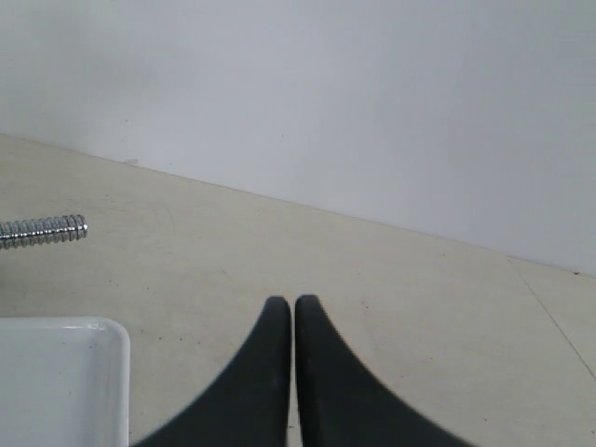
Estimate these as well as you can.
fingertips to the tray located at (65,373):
0.29 m
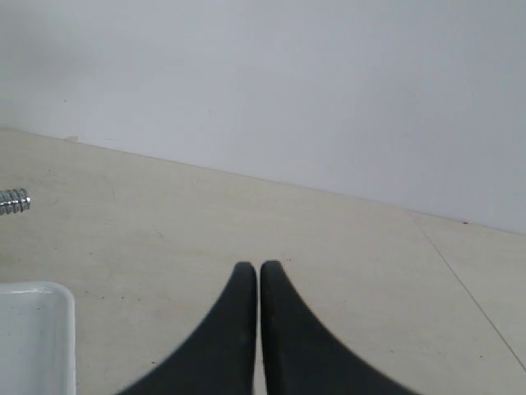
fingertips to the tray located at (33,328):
0.30 m
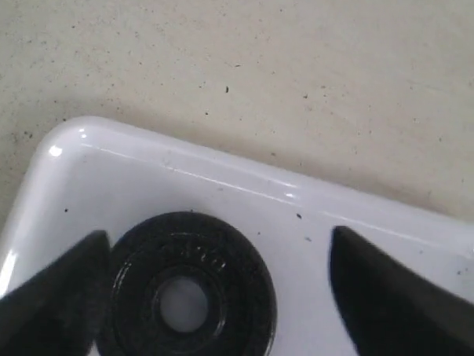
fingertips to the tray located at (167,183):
0.11 m
